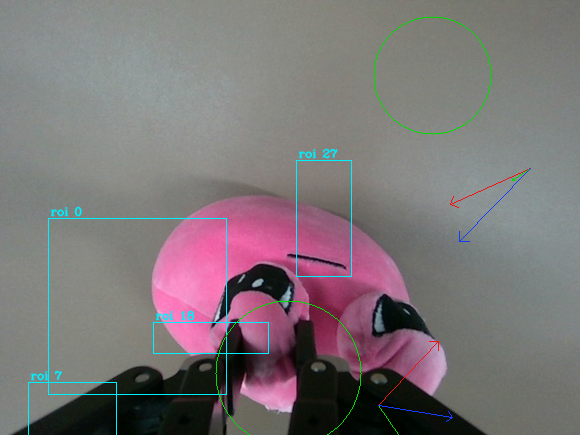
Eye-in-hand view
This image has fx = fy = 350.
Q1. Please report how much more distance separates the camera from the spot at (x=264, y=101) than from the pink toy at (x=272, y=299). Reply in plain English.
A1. The difference in camera distance, the spot at (x=264, y=101) minus the pink toy at (x=272, y=299), is 14.5cm.

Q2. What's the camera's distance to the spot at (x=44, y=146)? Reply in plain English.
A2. Seen from the camera, the spot at (x=44, y=146) lies at a depth of 29.7cm.

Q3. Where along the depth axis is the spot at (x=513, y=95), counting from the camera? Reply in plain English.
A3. The camera is separated from the spot at (x=513, y=95) by 31.4cm.

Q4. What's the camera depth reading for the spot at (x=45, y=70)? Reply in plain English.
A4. The spot at (x=45, y=70) sits 28.5cm from the camera.

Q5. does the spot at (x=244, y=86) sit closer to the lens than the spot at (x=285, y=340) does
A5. nope

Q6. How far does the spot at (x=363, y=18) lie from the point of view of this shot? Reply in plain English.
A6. The spot at (x=363, y=18) sits 29.3cm from the camera.

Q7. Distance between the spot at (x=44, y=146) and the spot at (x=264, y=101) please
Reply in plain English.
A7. Taking depth into account, the spot at (x=44, y=146) and the spot at (x=264, y=101) are 19.1cm apart.

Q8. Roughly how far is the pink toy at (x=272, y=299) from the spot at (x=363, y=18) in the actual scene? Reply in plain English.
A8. Taking depth into account, the pink toy at (x=272, y=299) and the spot at (x=363, y=18) are 25.6cm apart.

